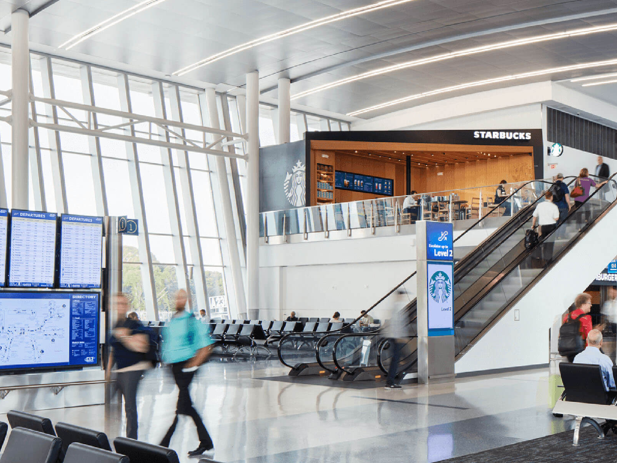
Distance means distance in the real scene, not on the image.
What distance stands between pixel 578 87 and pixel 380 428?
66.8ft

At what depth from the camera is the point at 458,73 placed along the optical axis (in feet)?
75.8

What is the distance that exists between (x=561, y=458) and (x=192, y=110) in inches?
833

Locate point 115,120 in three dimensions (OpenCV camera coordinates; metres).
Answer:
(-6.14, -3.55, 22.45)

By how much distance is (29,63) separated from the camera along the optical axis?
18.0 m

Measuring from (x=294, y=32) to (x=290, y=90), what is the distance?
597 centimetres

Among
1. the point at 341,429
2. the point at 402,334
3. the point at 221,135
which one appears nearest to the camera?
the point at 341,429

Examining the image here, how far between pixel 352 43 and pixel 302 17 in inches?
99.0

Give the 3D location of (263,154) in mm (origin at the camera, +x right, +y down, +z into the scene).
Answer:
(-1478, -2567, 23339)

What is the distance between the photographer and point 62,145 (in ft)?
66.8

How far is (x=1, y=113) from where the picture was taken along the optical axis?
19.4 meters

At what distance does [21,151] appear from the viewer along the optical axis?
16423 mm

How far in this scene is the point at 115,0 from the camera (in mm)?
17065

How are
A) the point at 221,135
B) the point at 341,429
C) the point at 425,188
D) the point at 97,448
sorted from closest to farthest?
the point at 97,448
the point at 341,429
the point at 221,135
the point at 425,188

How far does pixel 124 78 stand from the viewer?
74.7 feet

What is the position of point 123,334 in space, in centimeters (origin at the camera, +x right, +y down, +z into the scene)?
(-157, 88, 598)

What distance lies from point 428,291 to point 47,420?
815 centimetres

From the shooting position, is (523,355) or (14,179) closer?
(523,355)

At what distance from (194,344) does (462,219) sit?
44.1ft

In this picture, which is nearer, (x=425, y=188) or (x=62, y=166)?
(x=62, y=166)

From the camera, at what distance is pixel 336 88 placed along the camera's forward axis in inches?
977

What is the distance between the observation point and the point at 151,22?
18.6 metres
